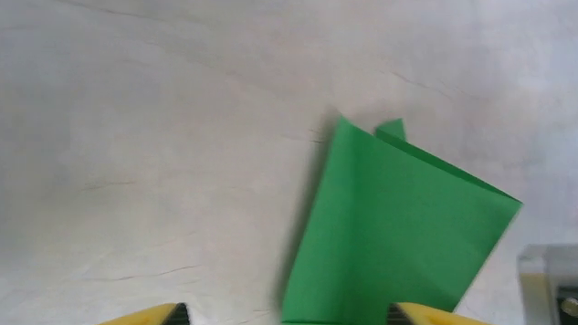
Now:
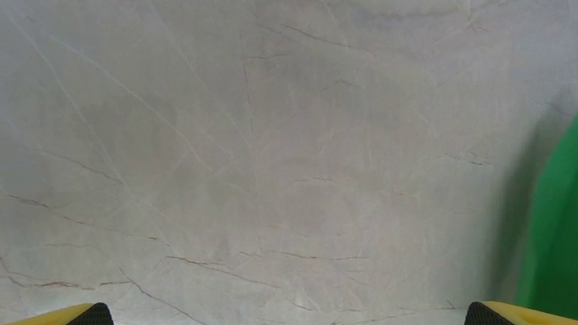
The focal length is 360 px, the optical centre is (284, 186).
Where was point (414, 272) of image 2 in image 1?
[264, 270]
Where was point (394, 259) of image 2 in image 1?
[238, 261]
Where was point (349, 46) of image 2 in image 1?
[133, 16]
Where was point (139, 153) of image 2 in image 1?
out of view
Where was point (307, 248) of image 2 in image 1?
[117, 269]
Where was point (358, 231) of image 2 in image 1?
[185, 237]
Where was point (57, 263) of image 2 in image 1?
out of view
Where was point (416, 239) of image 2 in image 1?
[261, 235]
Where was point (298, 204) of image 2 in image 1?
[93, 219]
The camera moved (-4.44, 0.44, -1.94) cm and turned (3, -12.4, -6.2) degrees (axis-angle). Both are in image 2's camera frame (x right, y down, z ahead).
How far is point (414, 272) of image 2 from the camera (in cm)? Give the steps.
Match in image 1: (264, 270)
Lens distortion: small
Corrected for the turn = (264, 270) rotated by (-3, 12.4, 6.2) degrees = (332, 293)
Parallax in x = 332 - 414 = -82 px
Pixels from centre = 332 - 284 = 48 px
Depth = (focal length * move right - pixels from centre * move ahead) / parallax = (360 * (-4.44) - 48 * (-1.94)) / (-82) = (-1598.4 - (-93.12)) / (-82) = -1505.28 / (-82) = 18.4 cm
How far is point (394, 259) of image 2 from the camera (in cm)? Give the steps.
Match in image 1: (238, 261)
Lens distortion: small
Corrected for the turn = (238, 261) rotated by (-3, 12.4, 6.2) degrees = (307, 279)
Parallax in x = 307 - 394 = -87 px
Pixels from centre = 307 - 284 = 23 px
Depth = (focal length * move right - pixels from centre * move ahead) / parallax = (360 * (-4.44) - 23 * (-1.94)) / (-87) = (-1598.4 - (-44.62)) / (-87) = -1553.78 / (-87) = 17.9 cm
